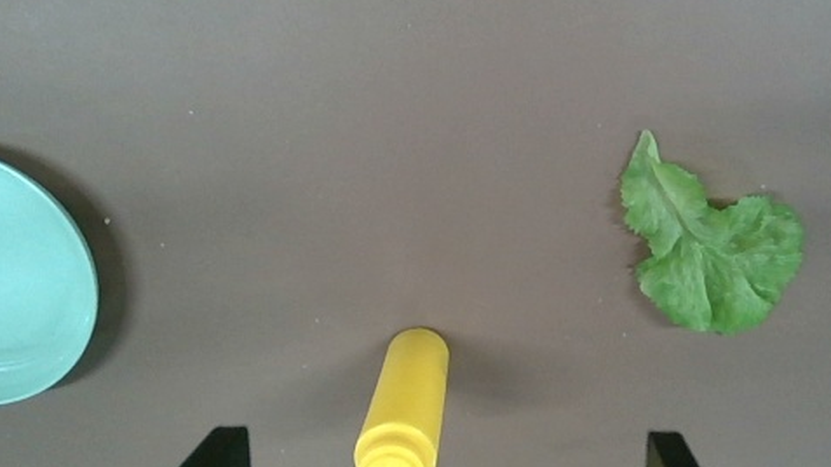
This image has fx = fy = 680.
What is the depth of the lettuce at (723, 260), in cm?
52.8
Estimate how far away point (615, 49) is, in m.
0.462
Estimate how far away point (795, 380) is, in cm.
53.2
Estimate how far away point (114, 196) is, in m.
0.484
